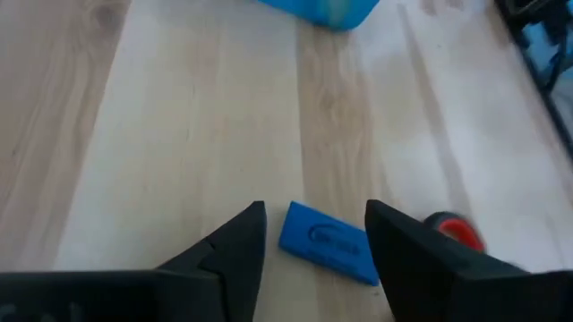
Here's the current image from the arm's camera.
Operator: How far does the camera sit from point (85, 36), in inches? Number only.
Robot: 5.0
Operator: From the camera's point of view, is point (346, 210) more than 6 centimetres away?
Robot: Yep.
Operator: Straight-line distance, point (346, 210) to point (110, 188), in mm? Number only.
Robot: 101
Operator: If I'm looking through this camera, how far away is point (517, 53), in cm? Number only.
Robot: 28.4
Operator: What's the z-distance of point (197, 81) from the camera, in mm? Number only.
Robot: 139
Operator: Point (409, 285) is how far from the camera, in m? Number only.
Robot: 0.075
